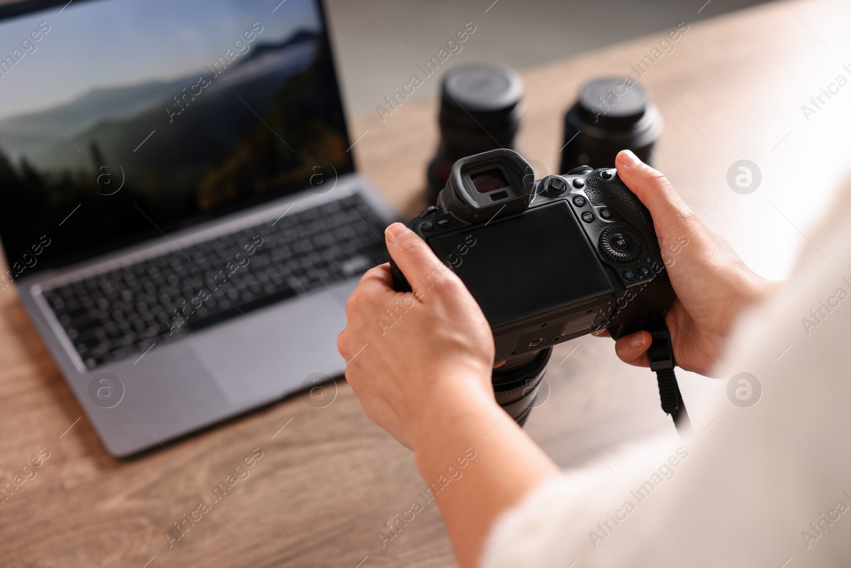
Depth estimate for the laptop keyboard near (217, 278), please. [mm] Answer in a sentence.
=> The distance between the lens and the laptop keyboard near (217, 278) is 781 millimetres.
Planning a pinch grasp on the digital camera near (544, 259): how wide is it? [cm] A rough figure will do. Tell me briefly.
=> Width-wise, the digital camera near (544, 259) comes in at 14 centimetres.
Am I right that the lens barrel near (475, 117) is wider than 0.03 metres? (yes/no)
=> yes
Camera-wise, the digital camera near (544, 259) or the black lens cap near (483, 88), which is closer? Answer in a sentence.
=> In this photo, of the digital camera near (544, 259) and the black lens cap near (483, 88), the one closer to the camera is the digital camera.
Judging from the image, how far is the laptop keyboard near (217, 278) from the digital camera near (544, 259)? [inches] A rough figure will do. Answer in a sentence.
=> A straight line from the laptop keyboard near (217, 278) to the digital camera near (544, 259) would be 12 inches long.
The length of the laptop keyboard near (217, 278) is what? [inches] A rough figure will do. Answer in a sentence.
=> In the real world, the longest dimension of the laptop keyboard near (217, 278) is about 10 inches.
